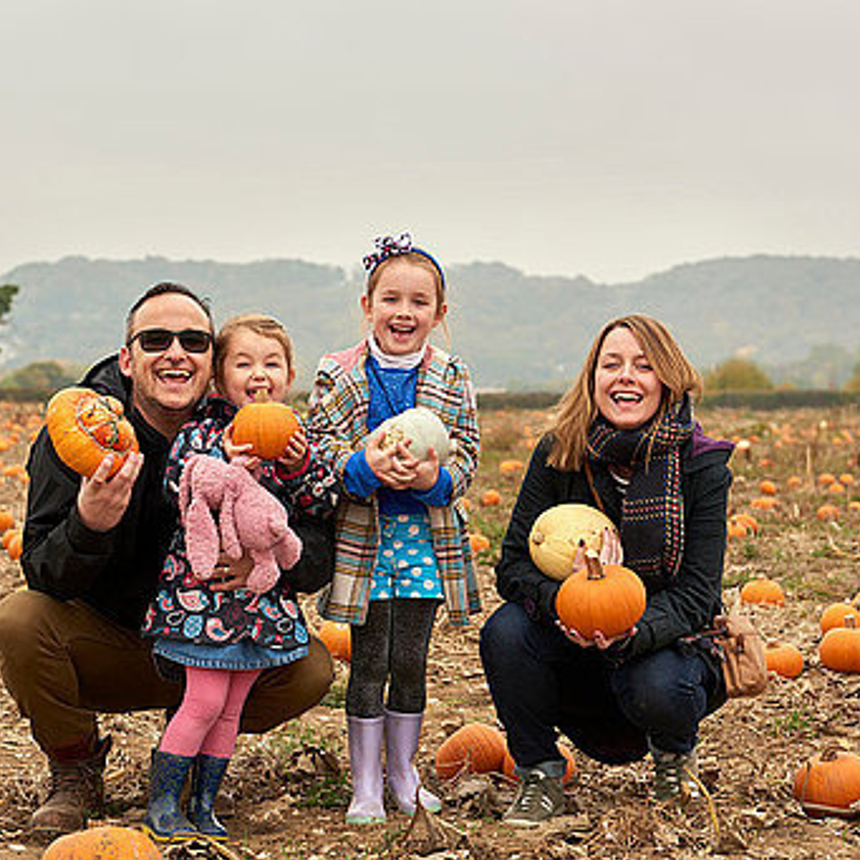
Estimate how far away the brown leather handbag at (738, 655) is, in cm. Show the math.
Endpoints: (728, 612), (752, 697)
Physical span: about 31.1 cm
Span in the image = sqrt((752 - 728)^2 + (697 - 612)^2) = 88 px
Focal length: about 1300 px
Depth = focal length * physical span / span in the image = 1300 * 31.1 / 88 = 459.4 cm
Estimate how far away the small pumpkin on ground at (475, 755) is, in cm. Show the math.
Endpoints: (435, 754), (509, 754)
Physical span: about 28.7 cm
Span in the image = 509 - 435 = 74 px
Depth = focal length * physical span / span in the image = 1300 * 28.7 / 74 = 504.2 cm
